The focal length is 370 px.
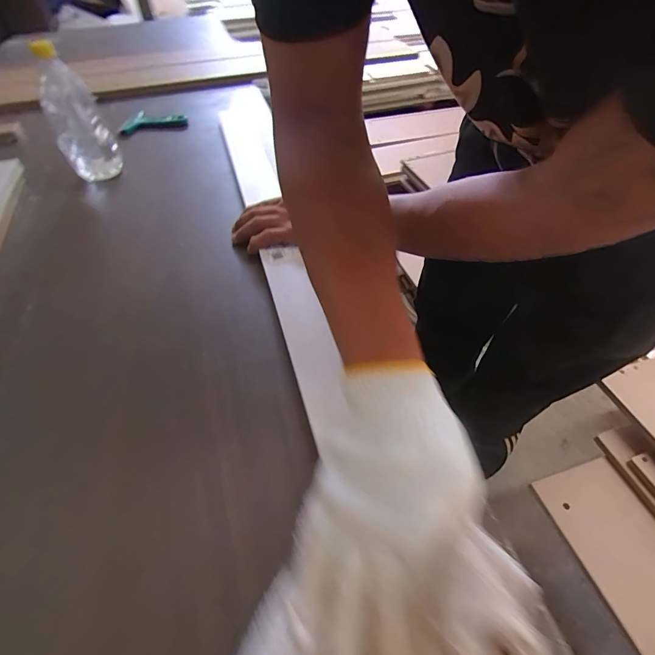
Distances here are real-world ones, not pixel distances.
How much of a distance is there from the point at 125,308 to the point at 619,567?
2.701 feet

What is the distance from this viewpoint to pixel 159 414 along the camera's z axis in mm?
343

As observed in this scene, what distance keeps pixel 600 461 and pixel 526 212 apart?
0.62 meters

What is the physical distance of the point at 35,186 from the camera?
64.7 cm

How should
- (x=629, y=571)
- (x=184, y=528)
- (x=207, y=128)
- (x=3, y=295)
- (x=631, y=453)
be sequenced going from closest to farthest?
(x=184, y=528), (x=3, y=295), (x=629, y=571), (x=631, y=453), (x=207, y=128)

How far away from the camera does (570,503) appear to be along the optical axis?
2.121ft

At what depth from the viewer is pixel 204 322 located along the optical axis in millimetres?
423

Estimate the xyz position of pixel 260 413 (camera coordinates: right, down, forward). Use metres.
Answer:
(-0.061, 0.079, 0.339)

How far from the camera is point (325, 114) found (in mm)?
302

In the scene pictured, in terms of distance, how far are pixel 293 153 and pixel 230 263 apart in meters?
0.21

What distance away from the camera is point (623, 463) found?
25.93 inches

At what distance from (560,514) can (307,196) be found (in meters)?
0.68

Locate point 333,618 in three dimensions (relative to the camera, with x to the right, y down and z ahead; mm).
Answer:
(3, 172, 220)

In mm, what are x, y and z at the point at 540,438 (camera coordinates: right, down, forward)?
(558, 291, 971)

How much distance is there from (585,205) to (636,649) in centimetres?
66.4

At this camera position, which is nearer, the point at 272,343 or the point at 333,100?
the point at 333,100

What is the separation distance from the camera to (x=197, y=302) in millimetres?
441

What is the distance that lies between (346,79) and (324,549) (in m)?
0.34

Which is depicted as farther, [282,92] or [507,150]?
[507,150]

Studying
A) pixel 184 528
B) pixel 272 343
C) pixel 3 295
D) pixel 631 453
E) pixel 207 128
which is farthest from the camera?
pixel 207 128

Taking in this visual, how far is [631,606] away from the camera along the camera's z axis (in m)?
0.56

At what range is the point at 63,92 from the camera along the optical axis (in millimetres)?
594

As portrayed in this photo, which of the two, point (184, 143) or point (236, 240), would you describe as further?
point (184, 143)
